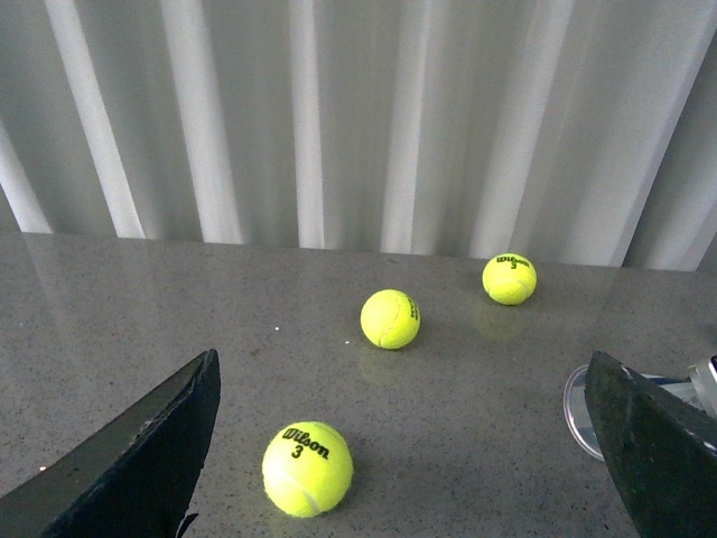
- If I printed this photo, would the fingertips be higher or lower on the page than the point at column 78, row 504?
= higher
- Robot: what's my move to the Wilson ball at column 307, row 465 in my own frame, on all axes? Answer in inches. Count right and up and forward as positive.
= (-1.8, -8.2, 5.1)
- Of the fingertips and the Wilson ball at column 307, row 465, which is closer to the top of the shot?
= the fingertips
